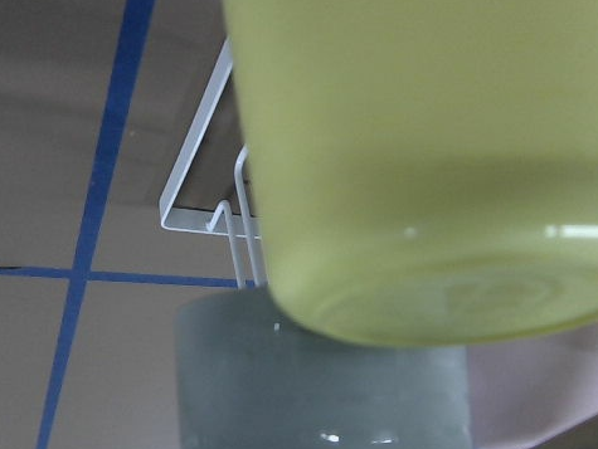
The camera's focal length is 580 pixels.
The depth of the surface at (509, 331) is 10 cm.
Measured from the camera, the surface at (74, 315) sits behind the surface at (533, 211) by 30 cm.
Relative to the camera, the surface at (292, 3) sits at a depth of 8 cm.
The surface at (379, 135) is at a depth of 7 cm.
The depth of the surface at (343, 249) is 7 cm.
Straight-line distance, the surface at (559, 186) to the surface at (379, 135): 2 cm.
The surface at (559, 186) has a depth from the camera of 7 cm.
